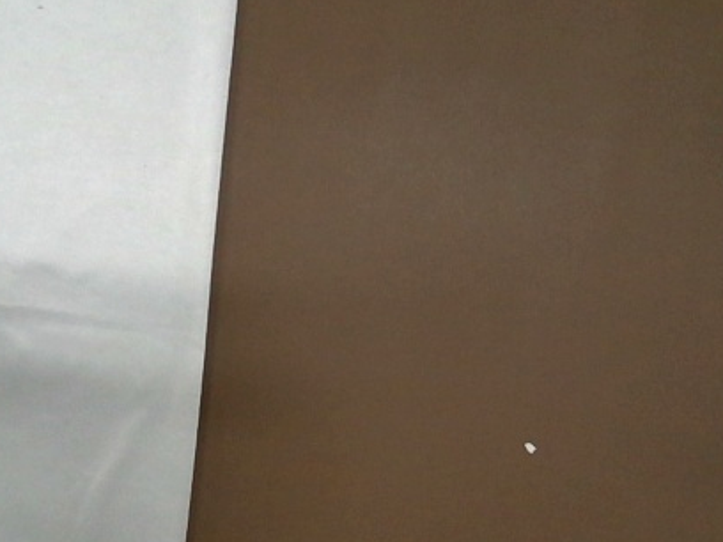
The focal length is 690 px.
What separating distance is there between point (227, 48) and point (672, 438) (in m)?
0.50

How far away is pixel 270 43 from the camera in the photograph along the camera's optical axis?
560mm

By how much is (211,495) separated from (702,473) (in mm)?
432

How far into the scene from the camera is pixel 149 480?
57.5 centimetres

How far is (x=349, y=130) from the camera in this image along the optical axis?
22.49 inches

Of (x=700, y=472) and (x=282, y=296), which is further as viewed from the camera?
(x=700, y=472)

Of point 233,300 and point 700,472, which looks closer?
point 233,300

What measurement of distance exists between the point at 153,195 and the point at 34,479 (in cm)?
27.1

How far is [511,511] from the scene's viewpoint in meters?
0.61

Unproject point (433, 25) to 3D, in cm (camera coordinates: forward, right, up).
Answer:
(57.2, 5.6, 19.6)

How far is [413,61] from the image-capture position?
57.2cm

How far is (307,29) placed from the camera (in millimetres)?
563

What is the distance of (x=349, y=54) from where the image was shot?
1.861 feet

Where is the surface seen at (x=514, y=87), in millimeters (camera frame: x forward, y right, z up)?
(581, 122, 148)

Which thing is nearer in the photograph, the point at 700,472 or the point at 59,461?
the point at 59,461

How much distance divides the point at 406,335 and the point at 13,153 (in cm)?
36.1

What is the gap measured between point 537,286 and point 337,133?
0.691 feet

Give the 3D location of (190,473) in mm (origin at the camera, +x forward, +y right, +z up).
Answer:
(578, -150, -177)

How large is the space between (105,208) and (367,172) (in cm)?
21.9

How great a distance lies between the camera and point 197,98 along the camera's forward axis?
1.828 ft

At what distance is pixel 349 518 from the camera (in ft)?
1.95
